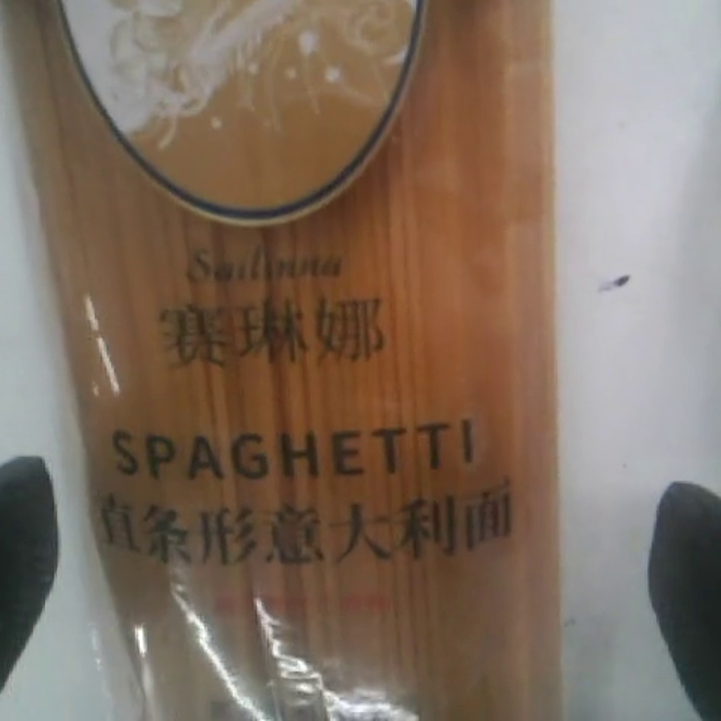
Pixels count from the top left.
The sideways and vertical offset from the gripper's axis to the spaghetti pack is 6 mm left and 26 mm up.
The camera depth at the spaghetti pack is 112 mm.
